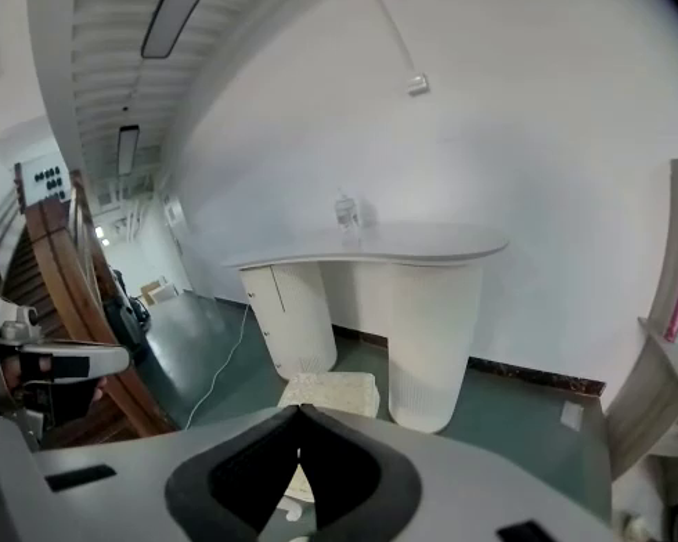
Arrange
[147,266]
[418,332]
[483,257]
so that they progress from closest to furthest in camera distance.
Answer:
[483,257] → [418,332] → [147,266]

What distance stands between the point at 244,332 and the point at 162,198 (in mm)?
2735

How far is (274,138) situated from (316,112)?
1.074 feet

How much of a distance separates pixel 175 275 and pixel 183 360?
9.902ft

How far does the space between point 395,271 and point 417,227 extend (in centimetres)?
32.4

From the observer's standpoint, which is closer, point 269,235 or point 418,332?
point 418,332

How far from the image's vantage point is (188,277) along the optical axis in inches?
116.24

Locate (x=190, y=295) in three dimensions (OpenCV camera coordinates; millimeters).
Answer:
(-2715, 387, 3222)

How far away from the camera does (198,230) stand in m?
2.122

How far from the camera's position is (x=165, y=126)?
68.82 inches

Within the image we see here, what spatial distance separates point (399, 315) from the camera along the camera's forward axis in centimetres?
58.5

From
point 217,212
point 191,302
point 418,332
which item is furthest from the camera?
point 191,302

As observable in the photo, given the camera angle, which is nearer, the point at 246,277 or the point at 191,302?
the point at 246,277

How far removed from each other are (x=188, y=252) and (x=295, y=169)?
2387 millimetres

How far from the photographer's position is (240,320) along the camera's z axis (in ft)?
6.157

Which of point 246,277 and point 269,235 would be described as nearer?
point 246,277

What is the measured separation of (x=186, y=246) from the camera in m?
2.551

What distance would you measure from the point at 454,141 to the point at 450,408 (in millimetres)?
990

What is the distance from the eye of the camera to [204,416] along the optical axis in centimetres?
80.2

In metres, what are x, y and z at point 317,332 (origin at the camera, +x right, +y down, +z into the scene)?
(-0.102, 0.303, 0.994)

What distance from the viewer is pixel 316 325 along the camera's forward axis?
98.6 centimetres

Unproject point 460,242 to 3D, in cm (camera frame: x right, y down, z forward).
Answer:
(28.6, -7.1, 47.7)

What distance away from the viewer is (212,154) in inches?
59.45
